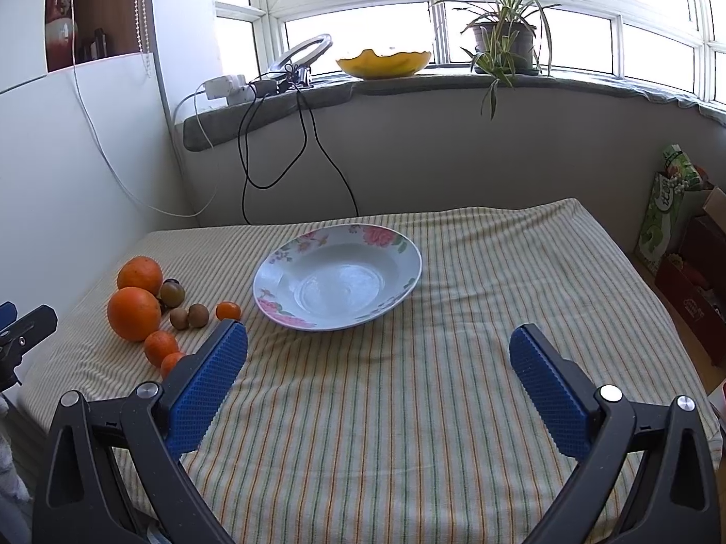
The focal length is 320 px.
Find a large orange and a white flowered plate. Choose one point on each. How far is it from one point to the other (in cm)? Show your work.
Large orange: at (140, 272), depth ≈ 33.9 cm
White flowered plate: at (338, 277), depth ≈ 35.7 cm
Gap across the image ≈ 27.3 cm
Depth gap = 35.7 - 33.9 = 1.8 cm
Straight-line distance = √(gap across the image² + depth gap²) = √(27.3² + 1.8²) = 27.4 cm
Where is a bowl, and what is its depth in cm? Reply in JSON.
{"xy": [369, 67], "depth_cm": 54.1}
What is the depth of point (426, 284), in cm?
33.4
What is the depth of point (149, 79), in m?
0.532
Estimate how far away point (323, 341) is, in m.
0.276
